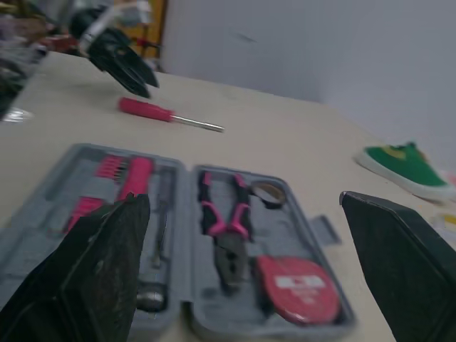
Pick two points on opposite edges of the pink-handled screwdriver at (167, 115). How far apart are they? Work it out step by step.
Real size ≈ 17.7 cm
Edge pixels: (118, 103), (224, 129)
Apparent size = √((224 − 118)² + (129 − 103)²) = 109 px
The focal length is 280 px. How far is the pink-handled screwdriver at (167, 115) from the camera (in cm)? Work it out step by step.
Distance from the camera = focal length × real size / apparent size = 280 × 17.7 / 109 = 45.5 cm
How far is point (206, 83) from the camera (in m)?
0.742
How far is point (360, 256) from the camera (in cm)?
8.8
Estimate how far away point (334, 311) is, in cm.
20.2
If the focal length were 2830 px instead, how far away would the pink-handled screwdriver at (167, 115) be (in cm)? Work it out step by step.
Distance from the camera = focal length × real size / apparent size = 2830 × 17.7 / 109 = 459.6 cm
